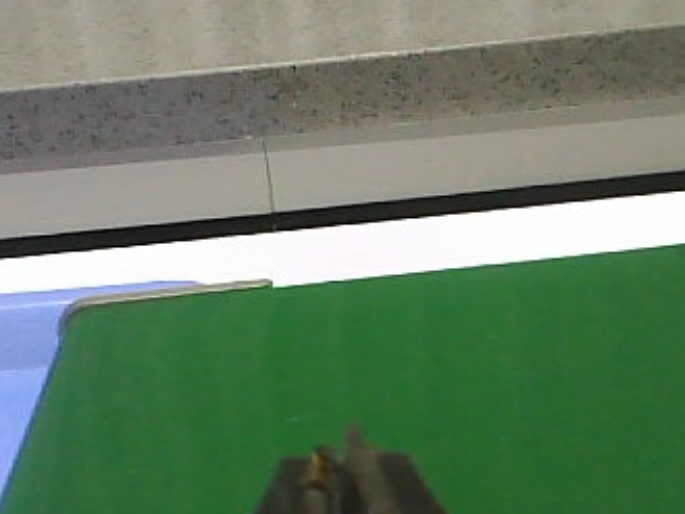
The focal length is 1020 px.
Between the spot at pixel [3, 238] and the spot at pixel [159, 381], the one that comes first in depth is the spot at pixel [159, 381].
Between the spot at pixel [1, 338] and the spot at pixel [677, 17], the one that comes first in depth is the spot at pixel [1, 338].
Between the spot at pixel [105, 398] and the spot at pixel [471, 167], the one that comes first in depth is the spot at pixel [105, 398].
